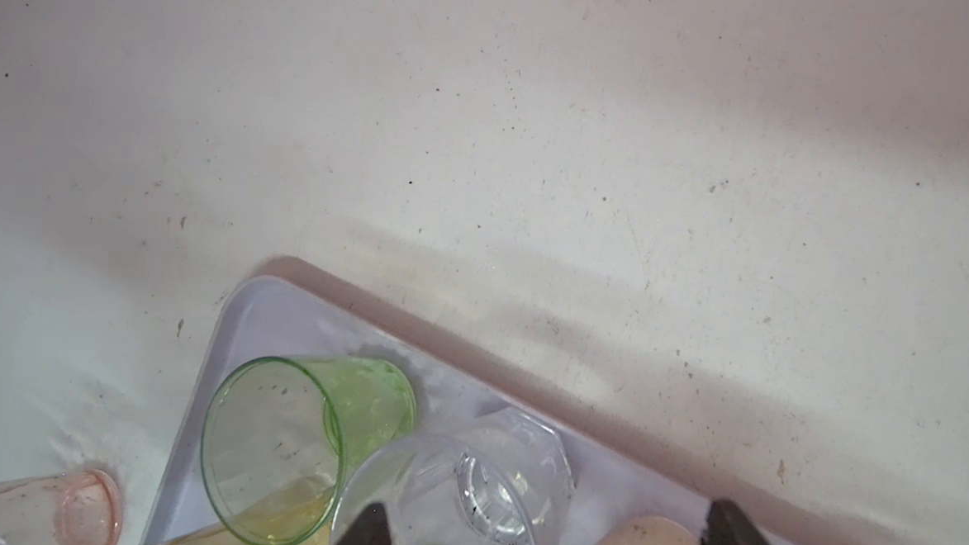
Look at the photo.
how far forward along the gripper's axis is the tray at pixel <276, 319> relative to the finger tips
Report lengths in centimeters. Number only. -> 21.1
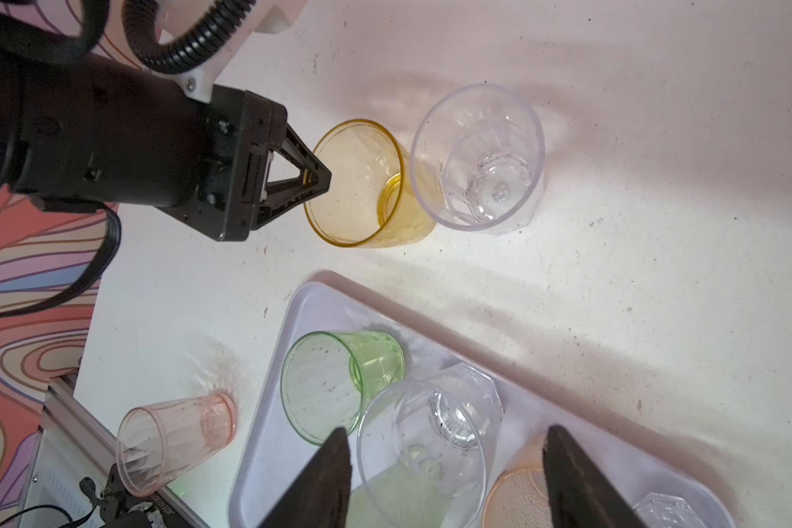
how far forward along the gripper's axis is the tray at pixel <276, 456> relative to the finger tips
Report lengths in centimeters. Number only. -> 16.0
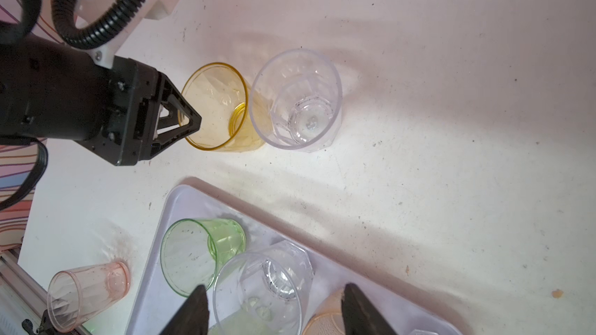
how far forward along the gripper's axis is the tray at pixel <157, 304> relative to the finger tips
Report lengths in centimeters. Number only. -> 15.9
